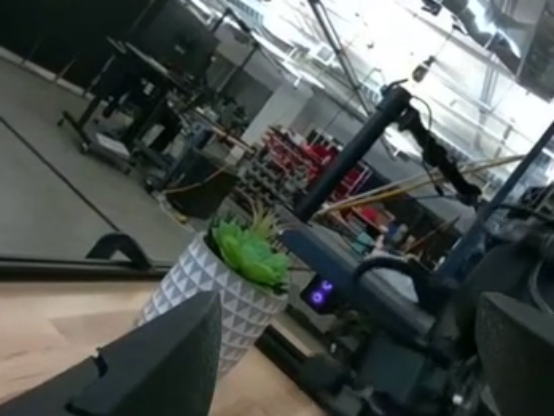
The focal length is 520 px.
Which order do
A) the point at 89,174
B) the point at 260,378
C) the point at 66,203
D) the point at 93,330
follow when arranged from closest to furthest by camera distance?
the point at 93,330 < the point at 260,378 < the point at 66,203 < the point at 89,174

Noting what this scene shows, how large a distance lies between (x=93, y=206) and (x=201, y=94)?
207.5cm

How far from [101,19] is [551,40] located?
3.973 metres

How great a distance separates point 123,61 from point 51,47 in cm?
69.3

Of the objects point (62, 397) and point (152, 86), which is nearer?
point (62, 397)

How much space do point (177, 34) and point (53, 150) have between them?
73.23 inches

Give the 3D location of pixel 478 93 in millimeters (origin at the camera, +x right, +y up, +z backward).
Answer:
(1940, 1100, -4888)

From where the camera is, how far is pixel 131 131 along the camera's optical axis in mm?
5048

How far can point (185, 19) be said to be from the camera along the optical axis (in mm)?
5106

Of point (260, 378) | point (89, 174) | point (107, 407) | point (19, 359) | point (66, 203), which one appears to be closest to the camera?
point (107, 407)

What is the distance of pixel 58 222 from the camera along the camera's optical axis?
298.5cm

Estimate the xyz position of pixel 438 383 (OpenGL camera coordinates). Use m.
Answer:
(0.111, -0.120, -0.344)

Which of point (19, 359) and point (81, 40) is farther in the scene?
point (81, 40)

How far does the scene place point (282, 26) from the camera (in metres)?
5.418

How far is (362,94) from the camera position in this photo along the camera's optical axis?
533.2cm

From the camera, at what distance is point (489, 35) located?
4.146 m

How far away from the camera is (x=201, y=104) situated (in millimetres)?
5134

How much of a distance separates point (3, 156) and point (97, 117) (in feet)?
5.874

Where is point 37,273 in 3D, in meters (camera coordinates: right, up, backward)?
(-0.258, -0.071, -0.567)

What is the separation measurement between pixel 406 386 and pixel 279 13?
5.486 m

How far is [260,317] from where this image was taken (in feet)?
1.986

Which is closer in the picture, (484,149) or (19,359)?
(19,359)

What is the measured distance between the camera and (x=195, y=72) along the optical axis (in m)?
5.146
